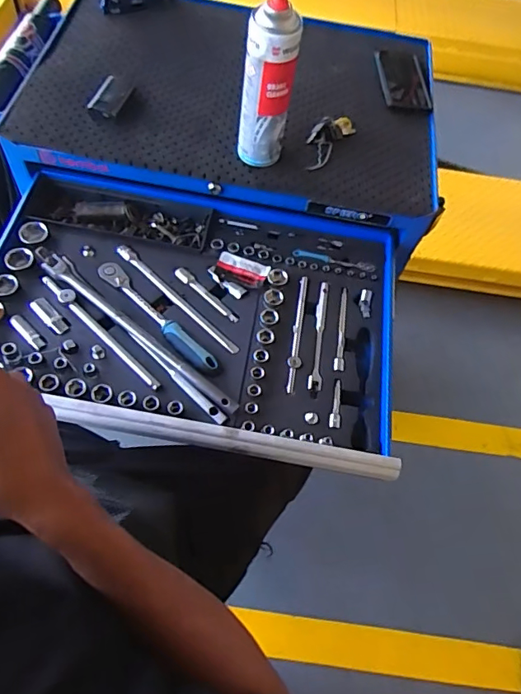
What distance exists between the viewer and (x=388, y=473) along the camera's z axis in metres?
0.595

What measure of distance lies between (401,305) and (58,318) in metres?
1.319

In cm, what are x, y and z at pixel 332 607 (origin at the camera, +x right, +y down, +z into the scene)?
(20.1, 72.8, 134.7)

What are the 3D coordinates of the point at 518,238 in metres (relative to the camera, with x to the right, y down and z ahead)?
(0.953, -0.400, 1.854)

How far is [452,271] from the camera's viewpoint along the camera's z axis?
5.774 ft

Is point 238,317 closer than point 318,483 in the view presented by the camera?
Yes

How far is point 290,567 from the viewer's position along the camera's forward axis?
4.676 feet

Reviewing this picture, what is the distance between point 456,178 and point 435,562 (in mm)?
1427

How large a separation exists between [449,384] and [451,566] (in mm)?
582

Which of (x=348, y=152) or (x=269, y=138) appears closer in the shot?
(x=269, y=138)

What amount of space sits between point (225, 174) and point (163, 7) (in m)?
0.418

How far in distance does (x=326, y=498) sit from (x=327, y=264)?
0.970 metres

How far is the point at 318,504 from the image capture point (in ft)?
5.000

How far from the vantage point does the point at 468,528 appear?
1.504 meters

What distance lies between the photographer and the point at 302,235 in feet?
2.656

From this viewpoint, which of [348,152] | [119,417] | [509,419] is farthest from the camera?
[509,419]

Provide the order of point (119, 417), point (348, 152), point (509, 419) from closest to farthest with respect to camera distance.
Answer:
point (119, 417) → point (348, 152) → point (509, 419)

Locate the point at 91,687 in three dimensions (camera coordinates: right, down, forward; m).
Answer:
(-0.083, 0.167, 0.231)

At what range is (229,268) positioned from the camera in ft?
2.468

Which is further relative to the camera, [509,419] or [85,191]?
[509,419]

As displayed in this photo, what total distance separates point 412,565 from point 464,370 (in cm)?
68.0

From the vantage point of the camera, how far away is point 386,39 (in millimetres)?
953

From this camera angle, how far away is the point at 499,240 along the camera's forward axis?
1.833m
